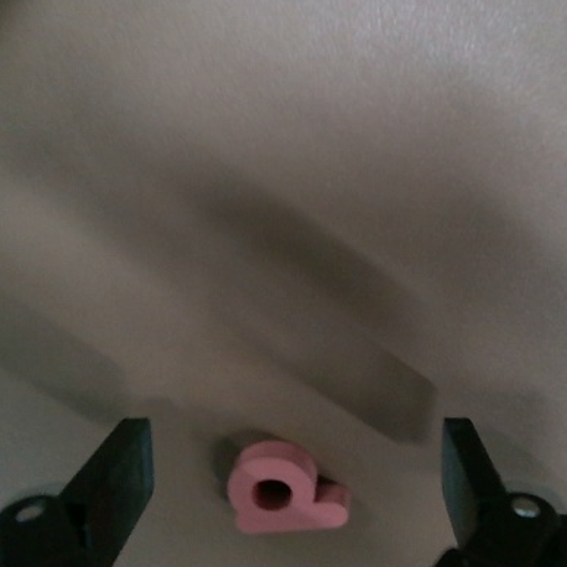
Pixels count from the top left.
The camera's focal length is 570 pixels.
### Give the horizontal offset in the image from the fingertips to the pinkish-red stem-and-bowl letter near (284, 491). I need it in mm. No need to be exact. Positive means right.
-4

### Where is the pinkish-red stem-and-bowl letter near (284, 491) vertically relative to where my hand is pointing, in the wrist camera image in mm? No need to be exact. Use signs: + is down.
+17

